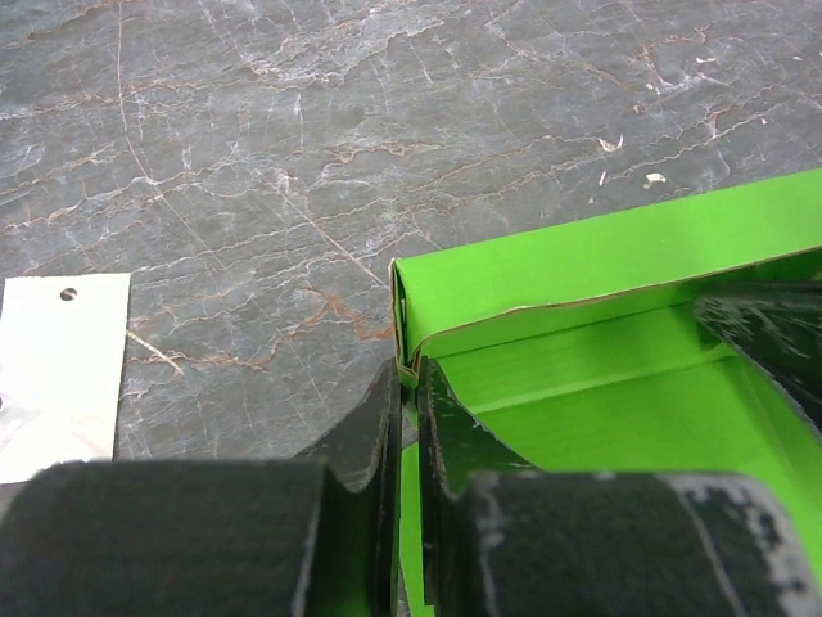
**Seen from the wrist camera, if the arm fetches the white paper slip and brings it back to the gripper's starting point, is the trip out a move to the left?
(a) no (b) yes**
(b)

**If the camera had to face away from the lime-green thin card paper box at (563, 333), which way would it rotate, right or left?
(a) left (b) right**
(a)

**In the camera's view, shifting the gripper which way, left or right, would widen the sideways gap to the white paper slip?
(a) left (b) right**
(b)

